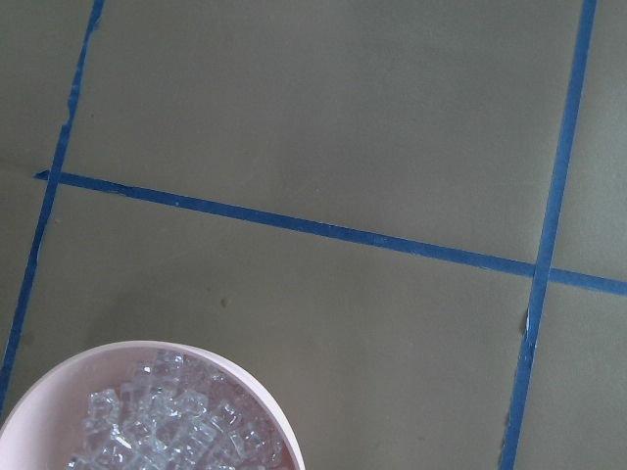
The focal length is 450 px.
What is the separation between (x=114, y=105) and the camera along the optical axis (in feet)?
1.279

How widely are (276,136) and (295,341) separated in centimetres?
16.6

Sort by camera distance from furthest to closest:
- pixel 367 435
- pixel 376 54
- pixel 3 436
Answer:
pixel 376 54
pixel 367 435
pixel 3 436

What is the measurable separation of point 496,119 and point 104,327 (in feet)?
1.173

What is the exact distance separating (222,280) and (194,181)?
8.6 cm

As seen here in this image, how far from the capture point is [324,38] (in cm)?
37.4

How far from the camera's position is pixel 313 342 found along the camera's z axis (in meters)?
0.355

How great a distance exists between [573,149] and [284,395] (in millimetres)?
292

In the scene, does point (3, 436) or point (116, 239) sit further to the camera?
point (116, 239)

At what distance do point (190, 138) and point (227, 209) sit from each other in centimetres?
6.9

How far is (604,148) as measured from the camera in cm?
34.3

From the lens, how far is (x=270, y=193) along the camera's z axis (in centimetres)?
36.8

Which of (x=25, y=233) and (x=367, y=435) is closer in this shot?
(x=367, y=435)

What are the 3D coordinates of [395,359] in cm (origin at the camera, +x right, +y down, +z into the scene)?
(6.2, 9.7, 34.7)

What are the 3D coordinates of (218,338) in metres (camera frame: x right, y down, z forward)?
(-0.077, 0.084, 0.363)

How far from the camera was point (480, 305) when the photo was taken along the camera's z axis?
13.50 inches

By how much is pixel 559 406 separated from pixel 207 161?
331mm

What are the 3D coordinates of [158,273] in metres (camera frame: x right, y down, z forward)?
(-0.129, 0.033, 0.373)

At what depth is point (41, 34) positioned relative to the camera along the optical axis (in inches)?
15.89

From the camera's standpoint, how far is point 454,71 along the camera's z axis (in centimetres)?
36.0

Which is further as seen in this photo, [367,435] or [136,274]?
[136,274]

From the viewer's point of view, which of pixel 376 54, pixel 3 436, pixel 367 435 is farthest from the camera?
pixel 376 54

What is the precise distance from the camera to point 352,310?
35.3cm
